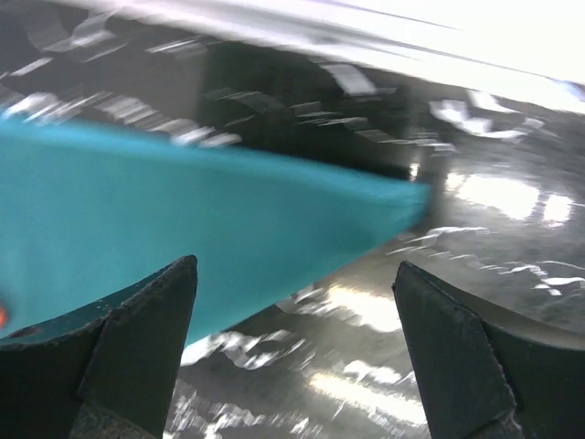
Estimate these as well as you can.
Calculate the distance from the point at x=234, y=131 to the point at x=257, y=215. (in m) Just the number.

0.043

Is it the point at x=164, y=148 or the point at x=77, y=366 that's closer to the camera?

point at x=77, y=366

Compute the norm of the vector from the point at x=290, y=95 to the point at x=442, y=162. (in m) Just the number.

0.074

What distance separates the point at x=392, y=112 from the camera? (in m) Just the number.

0.155

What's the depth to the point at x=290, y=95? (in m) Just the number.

0.162

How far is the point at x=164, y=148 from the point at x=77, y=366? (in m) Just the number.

0.133

